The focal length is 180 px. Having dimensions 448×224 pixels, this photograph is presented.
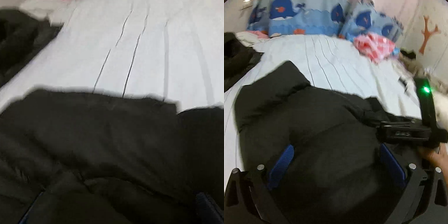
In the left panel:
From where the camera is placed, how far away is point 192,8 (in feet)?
1.205

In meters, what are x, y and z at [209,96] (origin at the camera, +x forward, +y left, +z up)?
(0.204, -0.121, 0.023)

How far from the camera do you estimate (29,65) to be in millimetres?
496

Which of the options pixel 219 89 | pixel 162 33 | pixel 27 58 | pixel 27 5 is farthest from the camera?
pixel 27 5

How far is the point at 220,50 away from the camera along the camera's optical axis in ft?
0.820

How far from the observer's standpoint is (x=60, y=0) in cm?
75.4

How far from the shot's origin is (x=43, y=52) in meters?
0.507

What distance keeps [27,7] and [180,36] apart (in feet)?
2.476

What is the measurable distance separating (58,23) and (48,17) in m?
0.157

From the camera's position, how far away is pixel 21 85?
43.6 centimetres

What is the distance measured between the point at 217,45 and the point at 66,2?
0.759 metres

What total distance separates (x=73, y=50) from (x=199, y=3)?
351 millimetres

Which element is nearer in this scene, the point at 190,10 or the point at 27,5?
the point at 190,10

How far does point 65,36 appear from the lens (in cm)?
51.1

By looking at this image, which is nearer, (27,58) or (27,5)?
(27,58)

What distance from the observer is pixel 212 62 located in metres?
0.239

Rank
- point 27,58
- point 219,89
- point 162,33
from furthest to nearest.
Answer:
point 27,58
point 162,33
point 219,89

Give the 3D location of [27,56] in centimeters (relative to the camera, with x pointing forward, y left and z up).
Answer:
(50.9, 26.5, 18.3)

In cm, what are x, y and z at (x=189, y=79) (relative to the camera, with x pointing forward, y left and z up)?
(23.1, -10.5, 4.7)

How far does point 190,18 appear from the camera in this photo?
0.339 metres

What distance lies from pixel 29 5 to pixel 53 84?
64.6 centimetres

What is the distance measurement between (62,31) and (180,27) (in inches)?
14.90

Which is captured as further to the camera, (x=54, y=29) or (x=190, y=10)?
(x=54, y=29)
